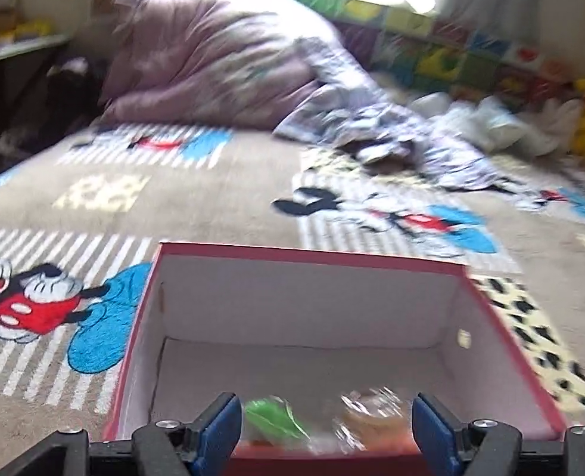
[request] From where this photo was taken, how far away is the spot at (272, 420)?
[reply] 12.0 in
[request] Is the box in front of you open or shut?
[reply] Open at the top.
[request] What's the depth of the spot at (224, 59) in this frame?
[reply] 43.8 in
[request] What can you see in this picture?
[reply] An open box with red edges and a few small items inside sits on a bed with a cartoon-patterned cover, with a pillow and some crumpled fabric behind it.
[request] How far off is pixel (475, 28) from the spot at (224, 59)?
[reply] 40.6 in
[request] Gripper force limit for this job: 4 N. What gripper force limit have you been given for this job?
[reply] The gripper force limit is 4 N.
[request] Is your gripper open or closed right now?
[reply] It's open.
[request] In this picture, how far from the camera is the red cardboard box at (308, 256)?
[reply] 15.1 in
